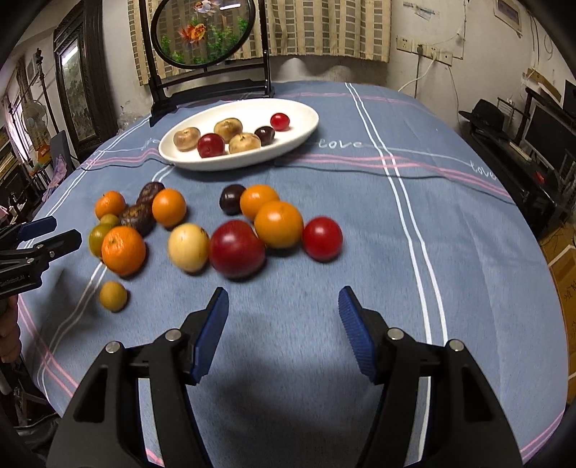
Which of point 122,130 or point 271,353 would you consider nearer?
point 271,353

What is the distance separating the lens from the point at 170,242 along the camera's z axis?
15.9 centimetres

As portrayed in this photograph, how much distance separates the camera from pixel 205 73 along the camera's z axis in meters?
0.458

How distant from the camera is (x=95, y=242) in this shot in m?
0.165

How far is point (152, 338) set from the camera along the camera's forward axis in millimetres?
131

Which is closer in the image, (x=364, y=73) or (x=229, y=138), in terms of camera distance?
(x=229, y=138)

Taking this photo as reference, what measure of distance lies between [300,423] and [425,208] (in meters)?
0.223

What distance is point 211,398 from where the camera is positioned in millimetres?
105

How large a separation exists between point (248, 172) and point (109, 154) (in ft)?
1.362

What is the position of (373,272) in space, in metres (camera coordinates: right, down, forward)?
(0.068, 0.029, 0.161)

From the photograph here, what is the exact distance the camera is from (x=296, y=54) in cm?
86.3

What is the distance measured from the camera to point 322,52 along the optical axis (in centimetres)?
78.1

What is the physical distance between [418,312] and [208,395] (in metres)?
0.154

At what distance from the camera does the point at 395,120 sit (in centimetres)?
34.9

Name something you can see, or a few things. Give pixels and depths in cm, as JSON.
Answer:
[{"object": "white oval plate", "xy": [306, 119], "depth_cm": 32.4}, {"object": "pale yellow fruit", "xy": [188, 246], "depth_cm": 15.3}, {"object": "small yellow-brown fruit", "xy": [113, 295], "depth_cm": 13.9}, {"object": "dark red fruit", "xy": [237, 248], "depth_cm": 14.6}]

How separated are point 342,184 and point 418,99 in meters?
1.165

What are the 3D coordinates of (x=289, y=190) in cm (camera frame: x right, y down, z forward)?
(0.5, -4.7, 23.1)

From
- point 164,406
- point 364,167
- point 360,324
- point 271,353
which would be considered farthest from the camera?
point 364,167
